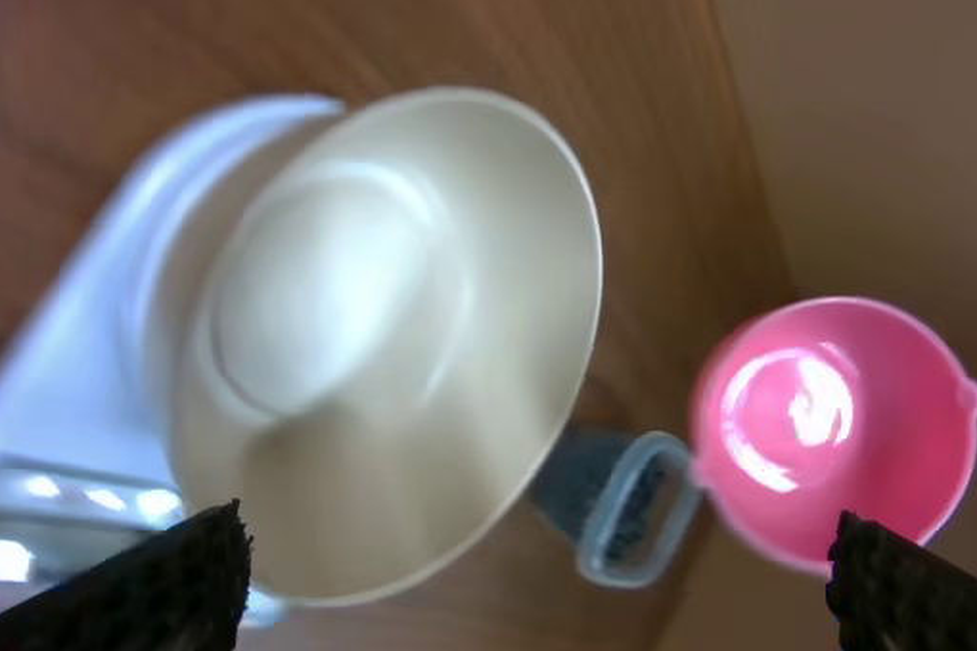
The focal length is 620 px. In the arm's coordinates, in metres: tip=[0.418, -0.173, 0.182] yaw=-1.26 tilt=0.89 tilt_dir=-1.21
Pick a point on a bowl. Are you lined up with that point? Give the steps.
Bowl: at (380, 343)
Where the gripper would land if it went straight down: (140, 299)
Error right in the picture: about 0.080 m
Error up in the picture: about -0.044 m
Picture right, in the arm's axes = (cos(yaw), sin(yaw)) = (cos(-1.26), sin(-1.26)) = (0.306, -0.952)
Picture up, in the arm's axes = (-sin(yaw), cos(yaw)) = (0.952, 0.306)
Move = error right * picture right + error up * picture up = 0.080 * (0.306, -0.952) + (-0.044) * (0.952, 0.306) = (-0.017, -0.090) m
Goal = tip + move = (0.418, -0.173) + (-0.017, -0.090) = (0.401, -0.263) m
Distance to move = sqrt((-0.017)^2 + (-0.090)^2) = 0.092 m
Lined up (within 0.02 m)? 0.092 >= 0.02, so no
